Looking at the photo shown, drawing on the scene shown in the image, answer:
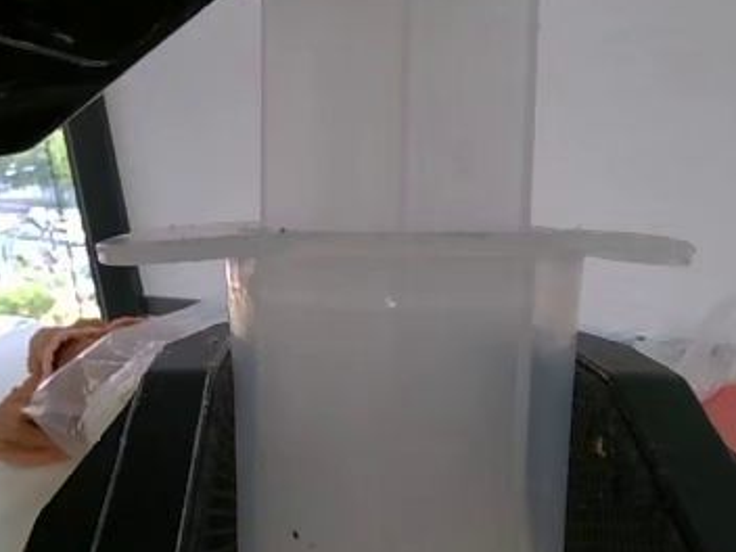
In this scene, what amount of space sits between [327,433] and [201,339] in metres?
0.02

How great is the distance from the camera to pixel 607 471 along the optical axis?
0.08 metres

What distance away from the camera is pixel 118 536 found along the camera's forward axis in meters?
0.06

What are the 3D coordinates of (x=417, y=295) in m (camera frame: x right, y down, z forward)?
(0.004, 0.002, 0.078)

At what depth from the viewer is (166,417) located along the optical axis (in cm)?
7.7

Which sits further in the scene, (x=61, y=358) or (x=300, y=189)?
(x=61, y=358)

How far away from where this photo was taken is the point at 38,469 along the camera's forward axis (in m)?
0.51

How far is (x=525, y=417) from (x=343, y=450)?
0.02 m

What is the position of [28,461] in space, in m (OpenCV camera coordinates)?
(-0.221, 0.121, 0.515)

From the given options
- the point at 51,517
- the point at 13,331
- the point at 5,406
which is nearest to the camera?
the point at 51,517

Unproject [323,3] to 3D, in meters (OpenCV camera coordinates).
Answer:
(-0.004, -0.026, 0.081)

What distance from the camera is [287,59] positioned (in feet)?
0.28

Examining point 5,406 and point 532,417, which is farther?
point 5,406

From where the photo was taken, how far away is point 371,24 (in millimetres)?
80

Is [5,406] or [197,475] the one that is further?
[5,406]

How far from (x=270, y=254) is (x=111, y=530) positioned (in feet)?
0.10

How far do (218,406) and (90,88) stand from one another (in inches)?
1.34

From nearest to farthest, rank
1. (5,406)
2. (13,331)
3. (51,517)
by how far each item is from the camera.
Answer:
(51,517), (5,406), (13,331)

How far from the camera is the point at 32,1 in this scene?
0.07 m

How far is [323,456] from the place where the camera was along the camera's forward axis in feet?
0.26

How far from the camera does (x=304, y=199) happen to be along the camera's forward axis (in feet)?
0.27

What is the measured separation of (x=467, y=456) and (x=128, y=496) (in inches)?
1.26
